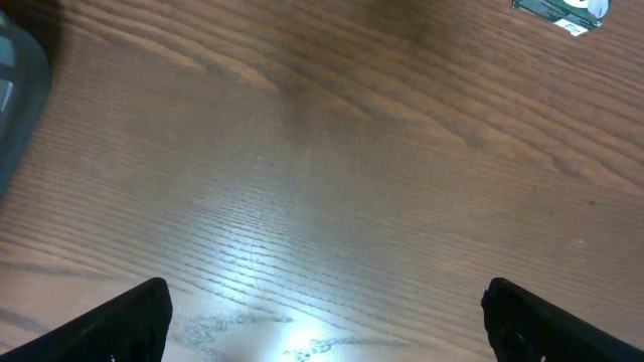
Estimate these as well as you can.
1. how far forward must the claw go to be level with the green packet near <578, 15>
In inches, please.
8.2in.
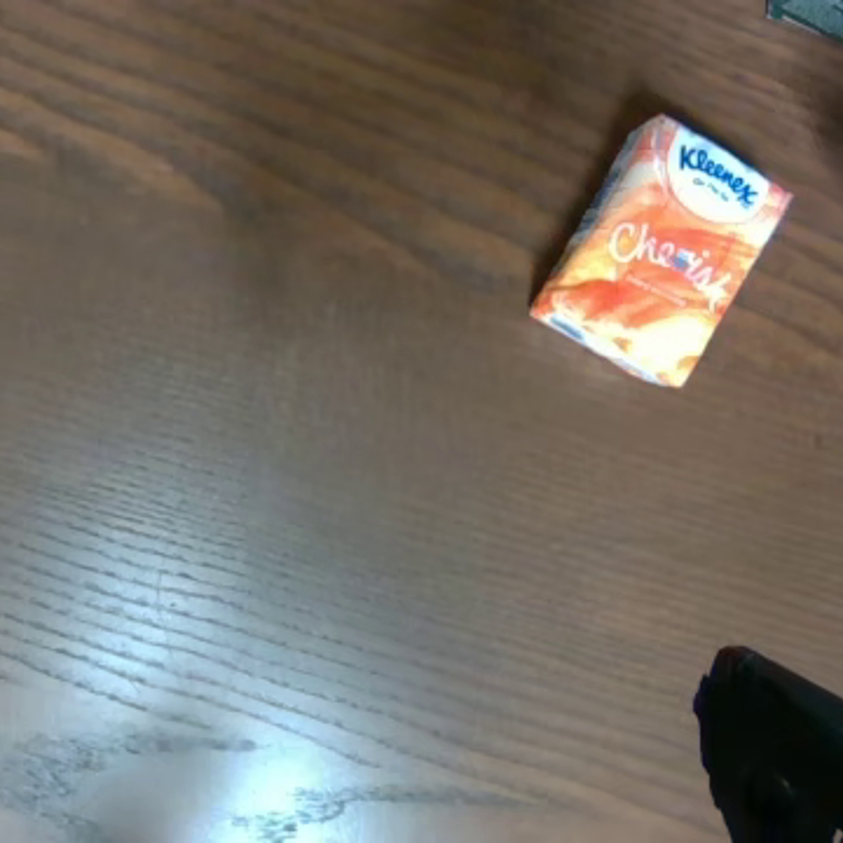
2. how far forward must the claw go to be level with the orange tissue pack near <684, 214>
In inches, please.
6.9in.
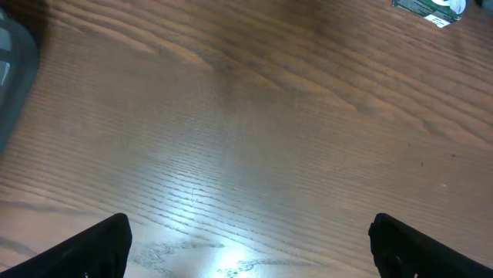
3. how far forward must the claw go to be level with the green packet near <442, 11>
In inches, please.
8.2in.
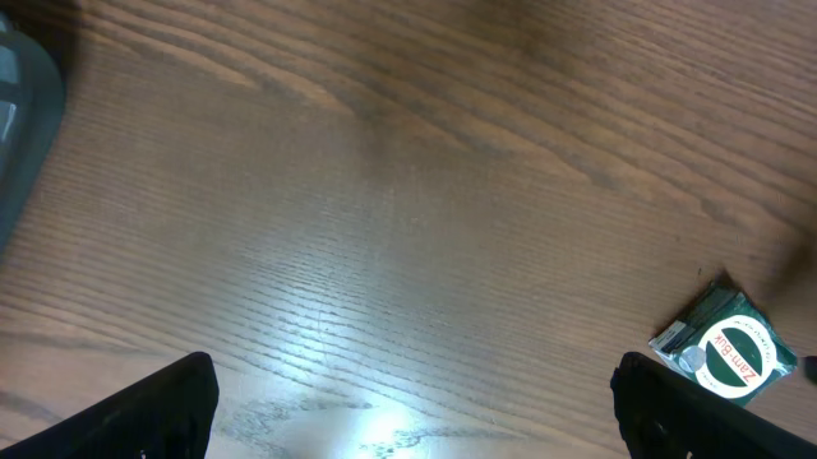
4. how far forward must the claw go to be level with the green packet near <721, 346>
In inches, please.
5.4in.
